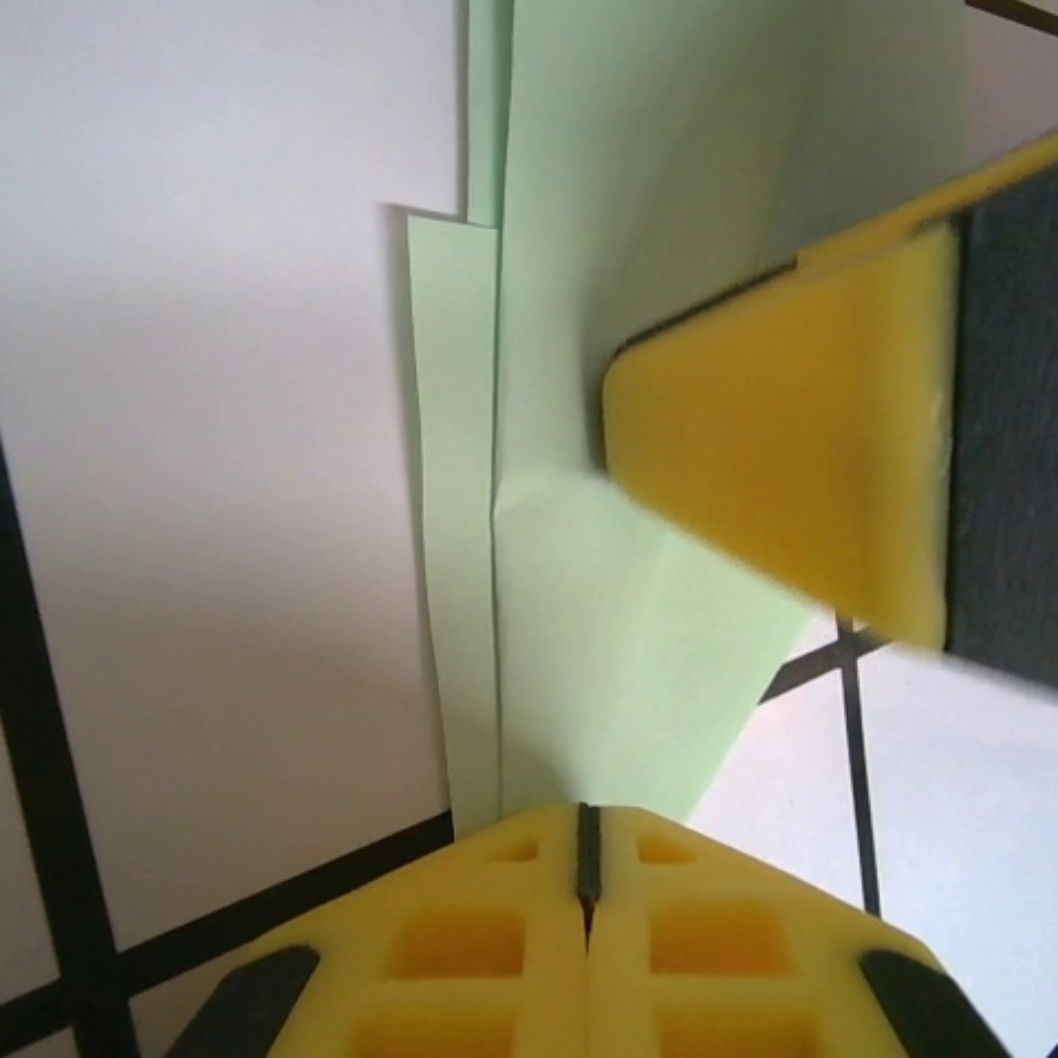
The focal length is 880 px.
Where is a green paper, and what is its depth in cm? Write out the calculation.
Position in the image: (450, 254)
Edge pixels: (452, 223), (452, 818)
Span in pixels = 818 − 223 = 595 px
True span ≈ 6.0 cm
Distance from the camera = focal length × true span / span in pixels = 880 × 6.0 / 595 = 8.9 cm
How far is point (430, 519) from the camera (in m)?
0.086
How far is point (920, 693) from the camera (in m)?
0.140
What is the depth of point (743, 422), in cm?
7.9
